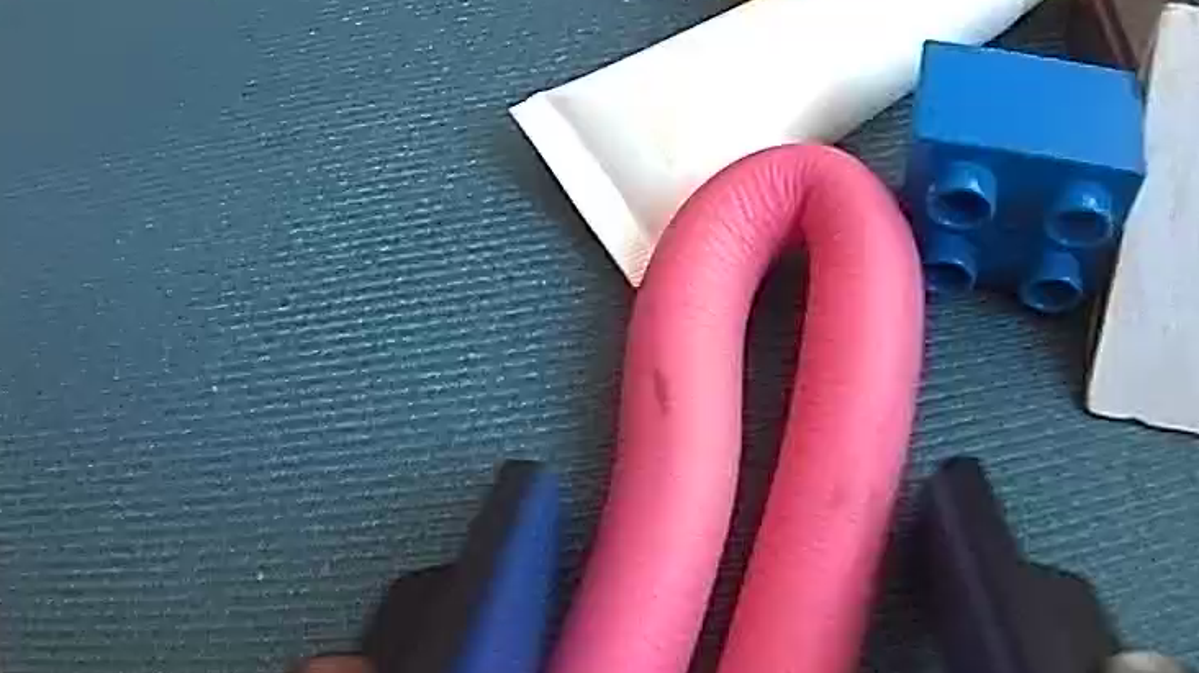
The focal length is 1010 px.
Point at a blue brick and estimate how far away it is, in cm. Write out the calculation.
Position in the image: (1027, 161)
Opposite edges: (907, 163), (1132, 199)
Size in pixels = sqrt((1132 - 907)^2 + (199 - 163)^2) = 228 px
Real size ≈ 3.0 cm
Distance from the camera = focal length * real size / size in pixels = 1010 * 3.0 / 228 = 13.3 cm
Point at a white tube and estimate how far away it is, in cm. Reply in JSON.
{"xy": [806, 71], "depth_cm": 15.7}
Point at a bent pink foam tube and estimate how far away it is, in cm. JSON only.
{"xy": [824, 477], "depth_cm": 11.1}
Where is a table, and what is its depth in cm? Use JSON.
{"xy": [184, 30], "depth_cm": 19.6}
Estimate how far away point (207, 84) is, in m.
0.184
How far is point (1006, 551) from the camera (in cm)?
9.6
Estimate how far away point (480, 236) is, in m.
0.157
